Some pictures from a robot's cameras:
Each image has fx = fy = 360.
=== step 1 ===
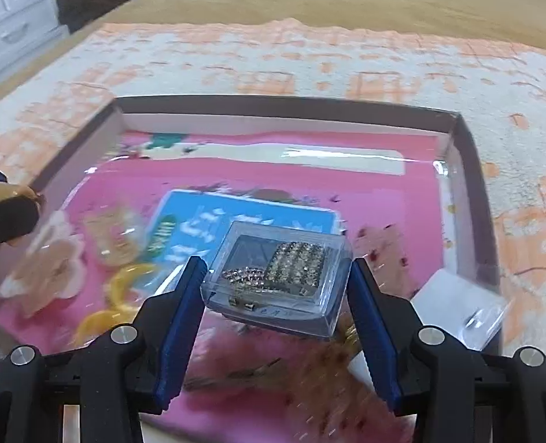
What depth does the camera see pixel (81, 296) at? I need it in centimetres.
About 20.2 centimetres from the camera.
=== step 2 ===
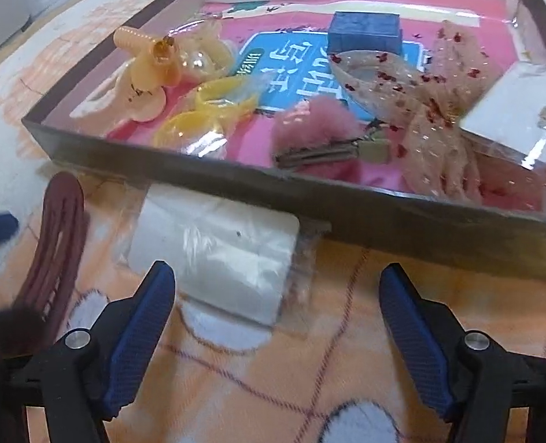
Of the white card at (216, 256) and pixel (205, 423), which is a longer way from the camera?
My answer is the white card at (216, 256).
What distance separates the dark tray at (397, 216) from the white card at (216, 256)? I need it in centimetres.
About 6.4 centimetres, straight-line.
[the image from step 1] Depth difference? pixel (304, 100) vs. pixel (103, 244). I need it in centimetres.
Around 6.1 centimetres, I think.
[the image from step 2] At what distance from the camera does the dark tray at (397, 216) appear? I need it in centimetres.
10.5 centimetres.
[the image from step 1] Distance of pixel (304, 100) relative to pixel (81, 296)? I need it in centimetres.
About 21.0 centimetres apart.
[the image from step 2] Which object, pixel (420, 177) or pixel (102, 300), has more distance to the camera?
Pixel (102, 300) is deeper.
